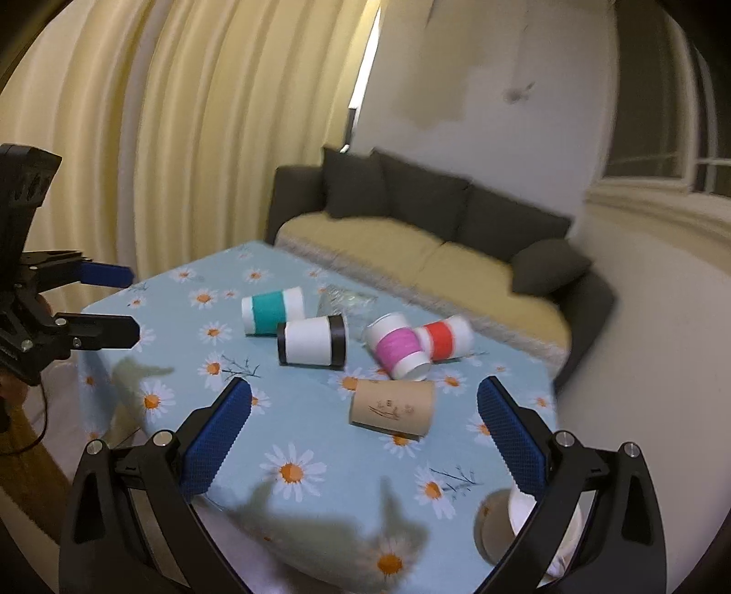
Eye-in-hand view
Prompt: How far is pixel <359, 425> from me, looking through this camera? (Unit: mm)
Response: About 312 mm.

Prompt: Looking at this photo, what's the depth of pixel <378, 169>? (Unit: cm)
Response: About 123.6 cm.

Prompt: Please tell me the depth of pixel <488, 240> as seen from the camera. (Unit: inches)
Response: About 47.2 in.

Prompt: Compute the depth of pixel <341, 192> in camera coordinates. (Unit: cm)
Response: About 110.5 cm.

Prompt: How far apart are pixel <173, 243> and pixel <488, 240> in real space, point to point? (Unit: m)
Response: About 1.359 m.

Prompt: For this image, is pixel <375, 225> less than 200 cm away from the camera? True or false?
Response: True.

